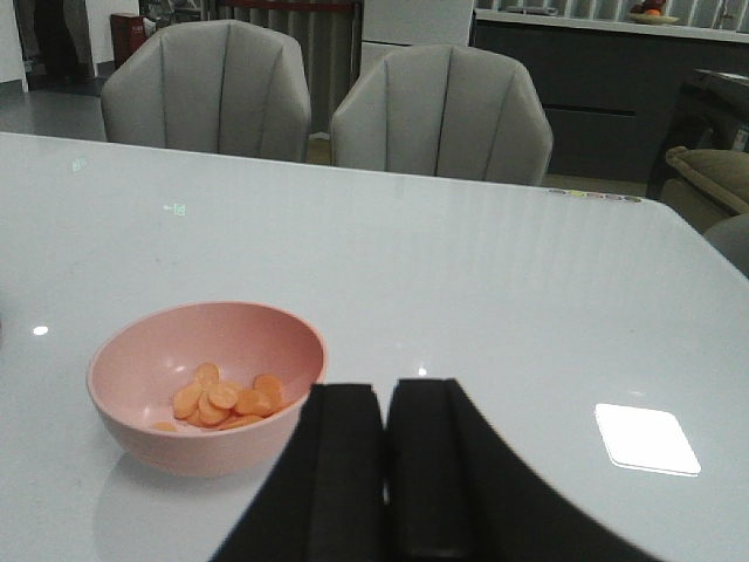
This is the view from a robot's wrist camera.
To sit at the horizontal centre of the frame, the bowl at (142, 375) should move right.
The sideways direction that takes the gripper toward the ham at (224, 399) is left.
